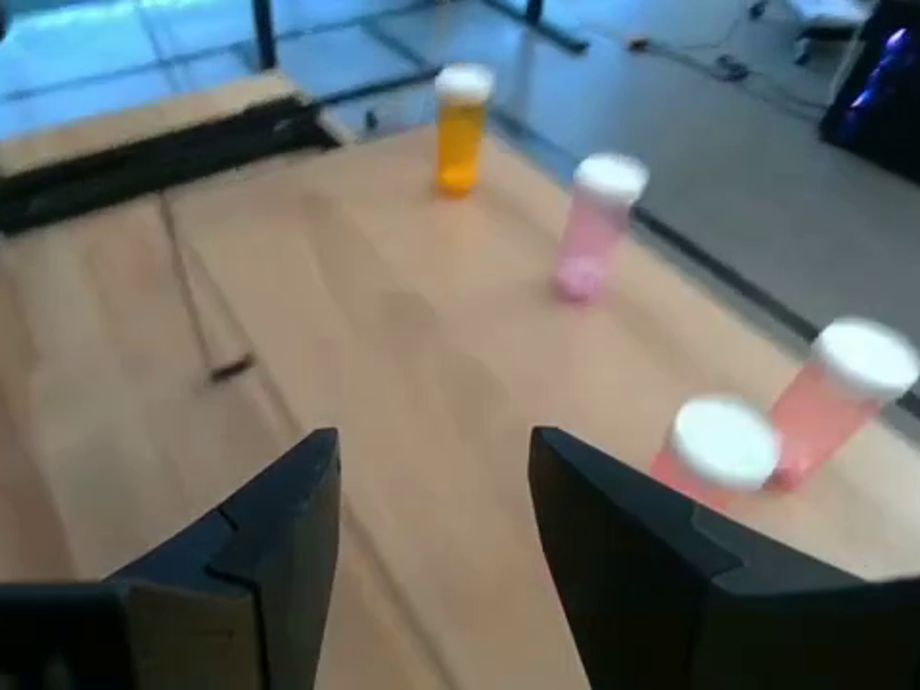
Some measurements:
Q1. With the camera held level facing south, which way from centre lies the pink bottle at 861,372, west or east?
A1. west

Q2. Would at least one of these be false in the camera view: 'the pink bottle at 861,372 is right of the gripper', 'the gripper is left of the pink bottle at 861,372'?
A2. no

